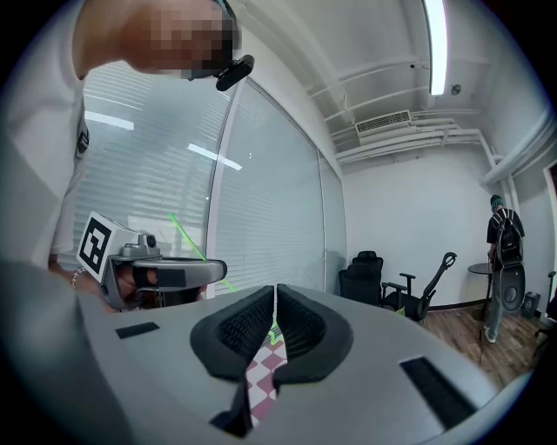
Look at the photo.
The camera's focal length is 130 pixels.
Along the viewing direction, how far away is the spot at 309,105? The z-distance from the camera to the spot at 309,105 is 4.9ft.
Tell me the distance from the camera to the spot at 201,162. The distance between the lens and the spot at 201,162 is 1.5ft.
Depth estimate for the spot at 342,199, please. The spot at 342,199 sits 7.1ft from the camera.
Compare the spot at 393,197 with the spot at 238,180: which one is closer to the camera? Of the spot at 393,197 and the spot at 238,180, the lower depth value goes to the spot at 238,180.
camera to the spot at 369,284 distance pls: Along the camera's viewing axis, the spot at 369,284 is 4.1ft out.
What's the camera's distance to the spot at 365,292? Relative to the camera, the spot at 365,292 sits at a depth of 4.0ft.
